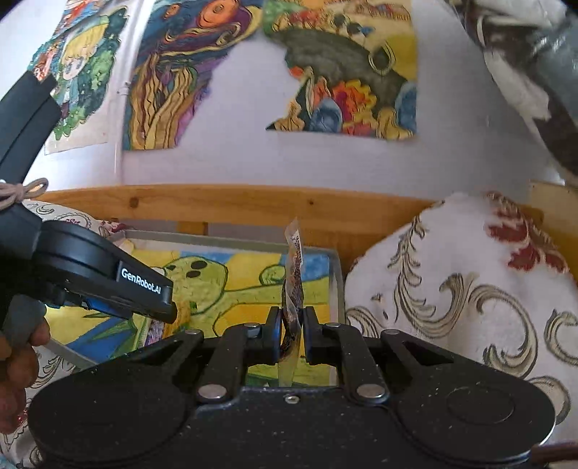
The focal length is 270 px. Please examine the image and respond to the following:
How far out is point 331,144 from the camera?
15.79 inches

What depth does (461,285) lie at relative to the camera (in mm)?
181

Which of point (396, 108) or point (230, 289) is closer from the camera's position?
point (230, 289)

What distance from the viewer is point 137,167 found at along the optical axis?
43.7 cm

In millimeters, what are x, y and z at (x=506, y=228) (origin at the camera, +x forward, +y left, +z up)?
(186, -191, 18)

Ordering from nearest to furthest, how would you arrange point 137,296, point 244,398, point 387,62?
1. point 244,398
2. point 137,296
3. point 387,62

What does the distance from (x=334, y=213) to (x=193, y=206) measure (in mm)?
205

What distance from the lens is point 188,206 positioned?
1.247ft

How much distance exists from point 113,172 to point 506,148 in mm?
758

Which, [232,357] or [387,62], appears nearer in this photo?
[232,357]

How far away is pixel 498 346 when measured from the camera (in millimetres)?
123

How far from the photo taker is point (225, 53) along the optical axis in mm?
370

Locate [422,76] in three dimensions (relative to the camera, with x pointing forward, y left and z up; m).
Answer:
(0.347, -0.218, 0.288)

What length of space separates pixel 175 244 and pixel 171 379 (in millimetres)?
370

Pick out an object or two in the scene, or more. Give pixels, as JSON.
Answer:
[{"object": "clear snack packet", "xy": [293, 284]}]

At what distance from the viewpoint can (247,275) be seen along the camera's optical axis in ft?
1.138

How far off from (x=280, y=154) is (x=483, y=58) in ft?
1.437

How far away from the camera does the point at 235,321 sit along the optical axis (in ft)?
0.880
